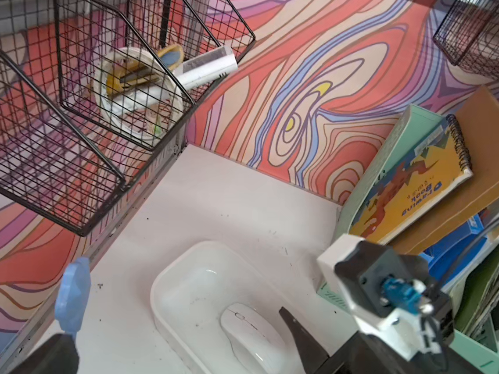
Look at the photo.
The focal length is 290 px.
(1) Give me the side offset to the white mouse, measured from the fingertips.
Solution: 6.7 cm to the right.
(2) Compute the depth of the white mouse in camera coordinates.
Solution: Roughly 42.6 cm.
